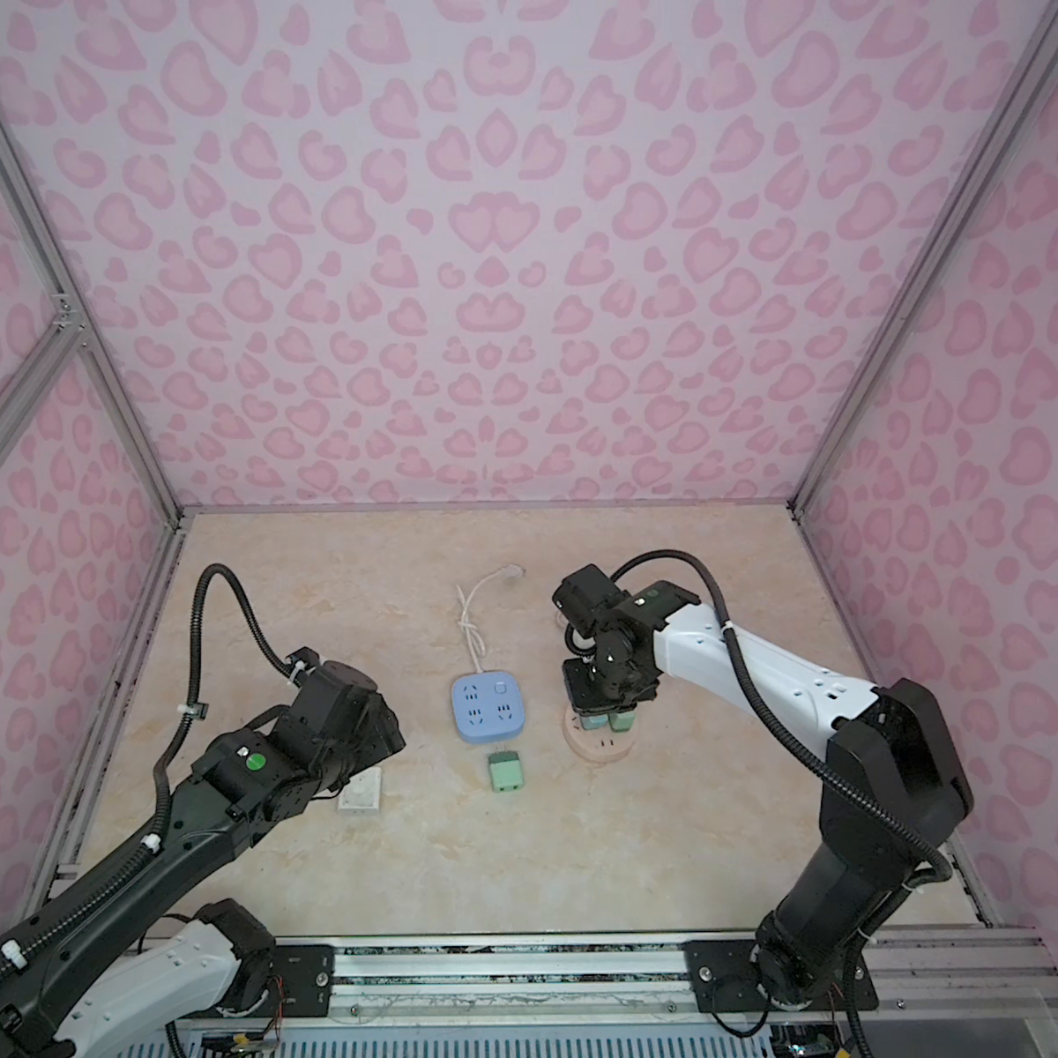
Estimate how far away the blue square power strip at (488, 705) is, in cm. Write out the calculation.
Edges: (483, 672), (494, 738)
Real size ≈ 9.6 cm
Size in pixels = sqrt((494 - 483)^2 + (738 - 672)^2) = 67 px
Focal length ≈ 660 px
Depth = focal length * real size / size in pixels = 660 * 9.6 / 67 = 94.6 cm
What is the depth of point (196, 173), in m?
0.837
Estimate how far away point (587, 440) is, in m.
1.158
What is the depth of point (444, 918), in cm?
79.7
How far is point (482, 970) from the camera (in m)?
0.769
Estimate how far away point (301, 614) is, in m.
1.087
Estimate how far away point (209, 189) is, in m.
0.852
